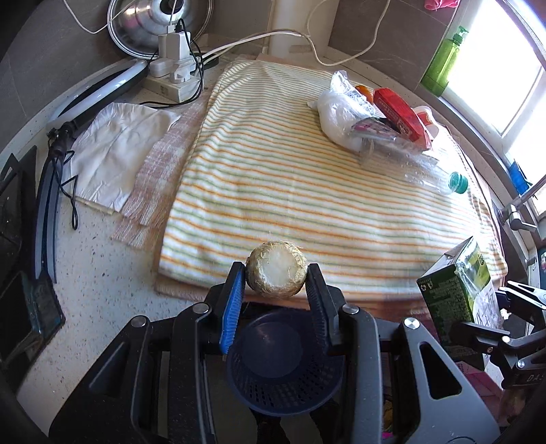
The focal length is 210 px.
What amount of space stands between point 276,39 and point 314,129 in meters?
0.33

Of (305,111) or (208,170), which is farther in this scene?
(305,111)

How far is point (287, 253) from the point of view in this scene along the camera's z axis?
0.11 metres

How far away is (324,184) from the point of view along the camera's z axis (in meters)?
0.23

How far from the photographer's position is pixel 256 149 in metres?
0.23

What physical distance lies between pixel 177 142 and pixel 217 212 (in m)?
0.11

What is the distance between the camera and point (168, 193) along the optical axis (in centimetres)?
19.1

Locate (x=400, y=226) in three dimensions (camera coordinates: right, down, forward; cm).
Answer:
(14.5, 1.1, 21.1)

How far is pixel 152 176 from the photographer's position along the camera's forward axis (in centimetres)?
19.4

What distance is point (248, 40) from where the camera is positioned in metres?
0.30

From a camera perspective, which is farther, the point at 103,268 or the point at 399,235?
the point at 399,235

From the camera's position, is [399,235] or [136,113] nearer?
[399,235]

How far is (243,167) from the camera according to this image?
21.5 centimetres

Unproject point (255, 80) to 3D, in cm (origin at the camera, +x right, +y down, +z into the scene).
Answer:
(-3.5, -24.9, 32.7)

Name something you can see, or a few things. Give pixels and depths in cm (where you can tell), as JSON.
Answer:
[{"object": "striped cloth", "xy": [306, 191], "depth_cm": 21.6}, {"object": "tap handle", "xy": [516, 223]}, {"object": "steel lid", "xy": [149, 24]}, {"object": "dark blue mesh basket", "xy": [285, 368]}, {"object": "white cloth", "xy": [116, 150], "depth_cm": 21.4}, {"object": "white plastic bag", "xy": [337, 116], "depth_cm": 25.3}]

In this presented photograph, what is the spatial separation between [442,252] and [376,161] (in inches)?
5.76

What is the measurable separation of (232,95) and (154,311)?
0.31 metres

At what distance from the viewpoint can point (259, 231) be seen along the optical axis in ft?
0.61
